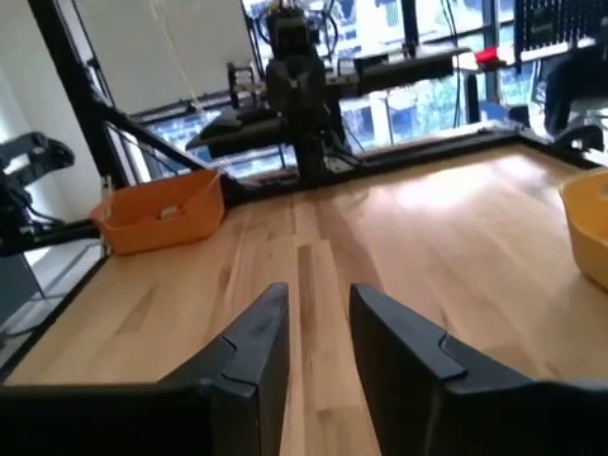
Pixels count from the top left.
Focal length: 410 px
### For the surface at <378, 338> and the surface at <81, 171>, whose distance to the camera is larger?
the surface at <81, 171>

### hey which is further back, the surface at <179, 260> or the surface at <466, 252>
the surface at <179, 260>

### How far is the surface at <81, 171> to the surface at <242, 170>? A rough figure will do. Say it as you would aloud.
one hundred twelve inches

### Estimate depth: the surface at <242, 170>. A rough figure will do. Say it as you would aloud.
thirty-four inches

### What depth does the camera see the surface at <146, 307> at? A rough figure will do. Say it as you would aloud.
nineteen inches

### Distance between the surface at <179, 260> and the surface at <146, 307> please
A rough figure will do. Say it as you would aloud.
four inches

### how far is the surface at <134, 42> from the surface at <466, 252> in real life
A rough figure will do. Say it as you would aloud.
one hundred twenty-three inches

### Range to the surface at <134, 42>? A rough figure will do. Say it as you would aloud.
one hundred fifteen inches

